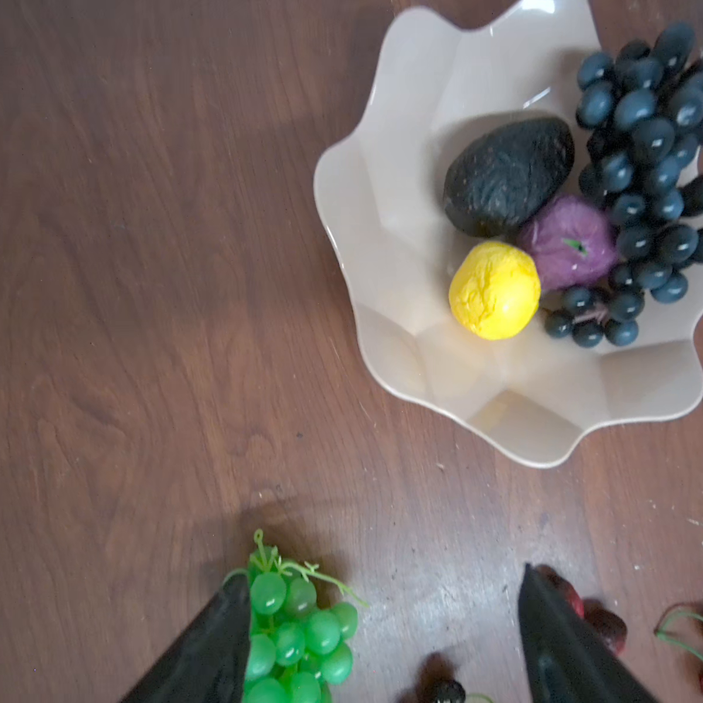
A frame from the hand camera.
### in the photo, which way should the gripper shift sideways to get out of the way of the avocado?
left

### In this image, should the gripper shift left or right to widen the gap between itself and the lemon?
left

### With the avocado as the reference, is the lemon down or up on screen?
down

